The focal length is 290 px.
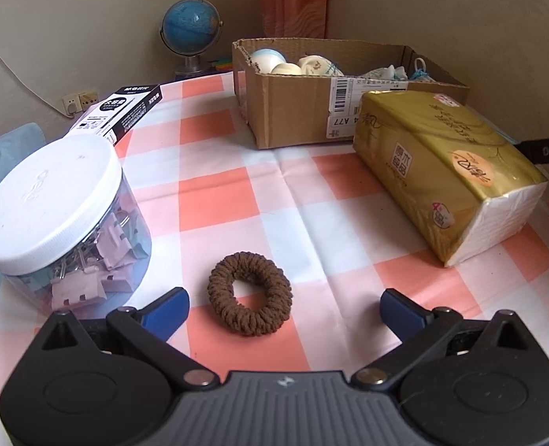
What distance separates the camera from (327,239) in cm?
18.2

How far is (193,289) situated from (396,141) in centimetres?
16.0

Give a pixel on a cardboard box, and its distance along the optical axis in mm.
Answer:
(300, 109), 221 mm

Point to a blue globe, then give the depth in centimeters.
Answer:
[190, 32], 79.4 centimeters

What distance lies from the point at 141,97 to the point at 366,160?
26.7 cm

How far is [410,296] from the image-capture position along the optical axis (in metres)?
0.152

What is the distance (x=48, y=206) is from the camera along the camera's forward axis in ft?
0.358

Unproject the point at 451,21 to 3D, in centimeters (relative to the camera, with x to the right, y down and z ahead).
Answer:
(28.5, -32.9, 32.6)

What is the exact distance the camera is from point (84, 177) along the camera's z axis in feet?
0.401

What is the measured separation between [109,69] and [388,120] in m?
1.203

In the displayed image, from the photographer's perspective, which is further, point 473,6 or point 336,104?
point 473,6

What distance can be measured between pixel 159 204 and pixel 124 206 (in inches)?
2.66

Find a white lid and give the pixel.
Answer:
[56, 209]

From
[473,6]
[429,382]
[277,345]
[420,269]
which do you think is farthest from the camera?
[473,6]

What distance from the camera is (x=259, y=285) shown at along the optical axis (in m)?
0.159

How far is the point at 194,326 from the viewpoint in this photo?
0.144 m

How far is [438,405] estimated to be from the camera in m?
0.047

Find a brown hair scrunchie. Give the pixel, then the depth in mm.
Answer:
[250, 293], 158 mm

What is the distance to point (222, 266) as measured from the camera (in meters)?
0.155

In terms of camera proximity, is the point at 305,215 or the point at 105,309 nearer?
the point at 105,309

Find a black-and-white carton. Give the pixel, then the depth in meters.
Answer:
(119, 113), 0.280 meters

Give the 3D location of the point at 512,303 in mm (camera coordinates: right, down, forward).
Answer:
(155, 53, 140)
